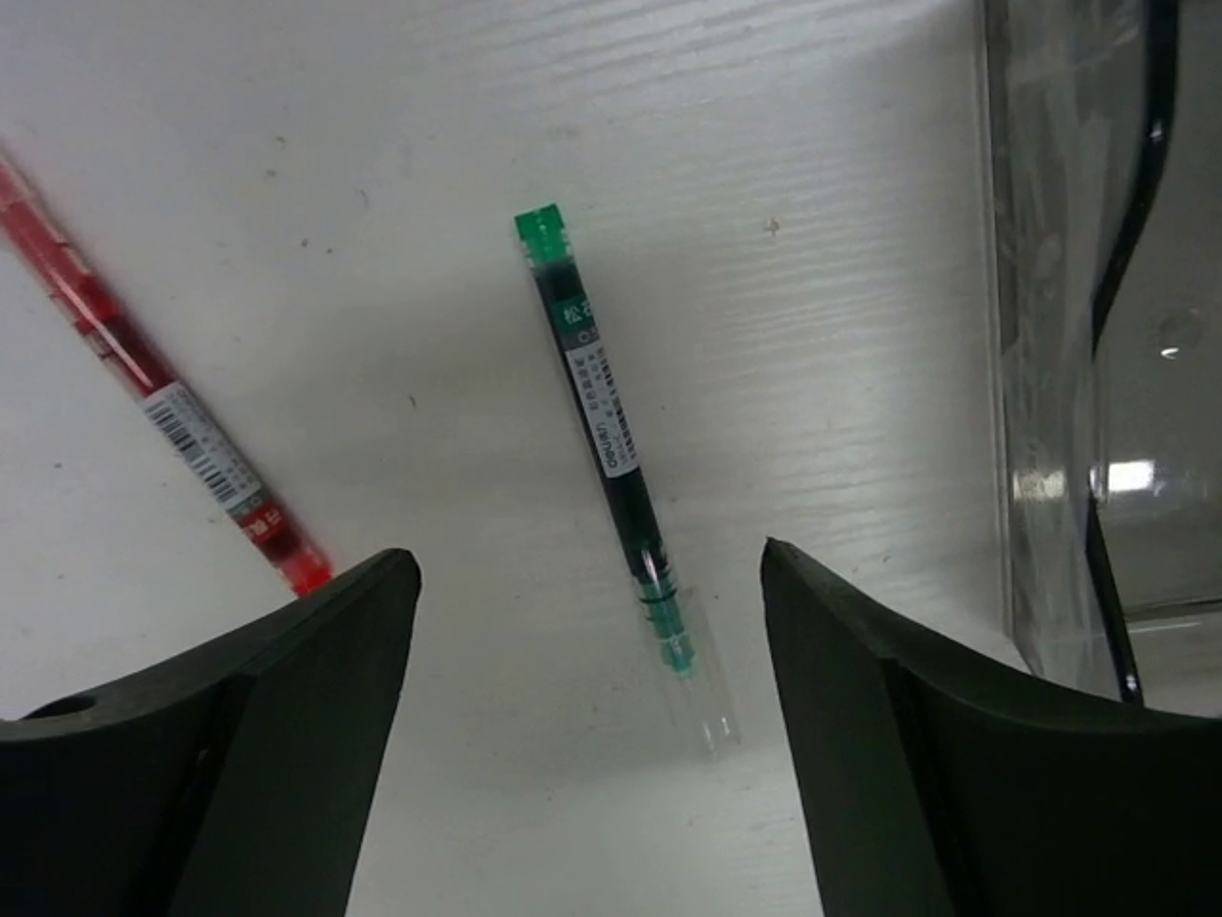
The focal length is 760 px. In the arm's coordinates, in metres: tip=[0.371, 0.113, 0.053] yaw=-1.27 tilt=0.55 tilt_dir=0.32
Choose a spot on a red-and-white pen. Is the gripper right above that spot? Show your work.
Red-and-white pen: pixel (79, 291)
Where the gripper would land: (595, 499)
Error right in the picture ~ -0.112 m
Error up in the picture ~ 0.051 m
Picture right, in the arm's axes = (cos(yaw), sin(yaw)) = (cos(-1.27), sin(-1.27)) = (0.296, -0.955)
Picture up, in the arm's axes = (-sin(yaw), cos(yaw)) = (0.955, 0.296)
Move = error right * picture right + error up * picture up = -0.112 * (0.296, -0.955) + 0.051 * (0.955, 0.296) = (0.016, 0.122) m
New position = tip + move = (0.371, 0.113) + (0.016, 0.122) = (0.387, 0.235) m
Length of the move = sqrt(0.016**2 + 0.122**2) = 0.123 m
Lined up (within 0.02 m)? 0.123 >= 0.02, so no
